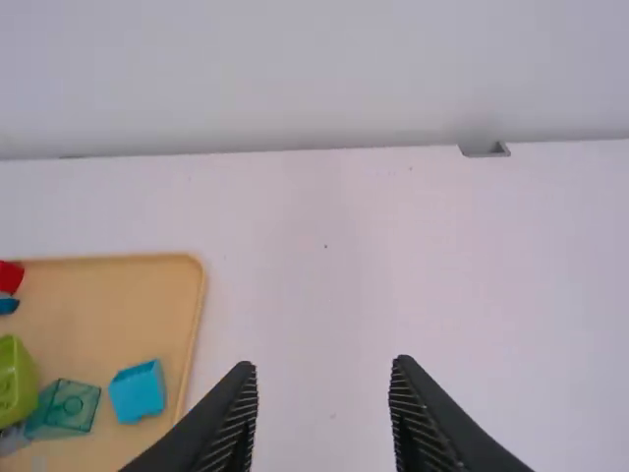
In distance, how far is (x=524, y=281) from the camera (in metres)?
0.371

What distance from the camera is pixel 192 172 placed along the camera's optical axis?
49.5 centimetres

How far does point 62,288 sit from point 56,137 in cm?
27.4

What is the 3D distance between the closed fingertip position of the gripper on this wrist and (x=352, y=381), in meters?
0.226

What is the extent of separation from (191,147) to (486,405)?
1.572ft

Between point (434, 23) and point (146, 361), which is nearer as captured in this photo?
point (146, 361)

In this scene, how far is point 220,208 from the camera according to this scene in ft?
1.465

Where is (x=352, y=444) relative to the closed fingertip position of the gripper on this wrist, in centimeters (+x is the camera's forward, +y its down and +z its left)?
(17.9, 11.3, -2.0)

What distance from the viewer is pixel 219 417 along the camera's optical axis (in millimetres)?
65

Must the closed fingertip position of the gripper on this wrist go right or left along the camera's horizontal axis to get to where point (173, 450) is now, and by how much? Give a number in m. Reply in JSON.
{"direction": "left", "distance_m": 0.022}

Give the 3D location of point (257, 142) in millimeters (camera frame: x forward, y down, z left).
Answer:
(545, -139, 92)

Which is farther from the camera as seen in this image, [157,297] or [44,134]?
[44,134]

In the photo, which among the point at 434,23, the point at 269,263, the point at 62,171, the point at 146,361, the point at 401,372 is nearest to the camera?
the point at 401,372

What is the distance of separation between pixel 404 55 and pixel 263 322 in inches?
14.10

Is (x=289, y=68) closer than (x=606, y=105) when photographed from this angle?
Yes

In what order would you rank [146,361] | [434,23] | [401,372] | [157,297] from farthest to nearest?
1. [434,23]
2. [157,297]
3. [146,361]
4. [401,372]

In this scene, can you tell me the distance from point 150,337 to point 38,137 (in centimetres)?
38.4

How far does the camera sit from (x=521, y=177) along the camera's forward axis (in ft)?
1.589

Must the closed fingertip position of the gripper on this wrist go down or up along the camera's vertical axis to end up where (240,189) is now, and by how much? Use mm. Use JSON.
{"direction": "up", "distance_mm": 96}

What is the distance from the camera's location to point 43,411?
10.76 inches

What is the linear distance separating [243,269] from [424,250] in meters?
0.187

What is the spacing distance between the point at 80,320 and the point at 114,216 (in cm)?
13.9

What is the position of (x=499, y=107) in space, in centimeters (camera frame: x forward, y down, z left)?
(52.2, -18.1, -24.2)

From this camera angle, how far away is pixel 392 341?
0.329 meters

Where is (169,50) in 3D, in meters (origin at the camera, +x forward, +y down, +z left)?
(0.451, -0.224, 0.182)

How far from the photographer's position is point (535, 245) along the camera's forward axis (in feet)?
1.326

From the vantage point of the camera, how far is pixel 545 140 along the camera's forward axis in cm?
56.2
